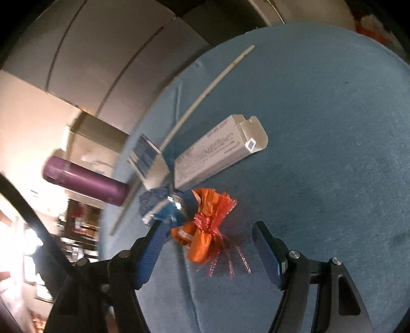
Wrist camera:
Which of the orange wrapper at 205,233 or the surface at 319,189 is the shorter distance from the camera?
It looks like the surface at 319,189 is nearer.
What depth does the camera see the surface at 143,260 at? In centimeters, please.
I'd say 7 cm.
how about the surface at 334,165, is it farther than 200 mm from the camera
no
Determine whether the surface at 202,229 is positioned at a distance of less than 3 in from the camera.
no
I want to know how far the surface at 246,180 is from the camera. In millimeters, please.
Around 155 mm.
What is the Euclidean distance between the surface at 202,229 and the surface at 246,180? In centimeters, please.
It's about 6 cm.
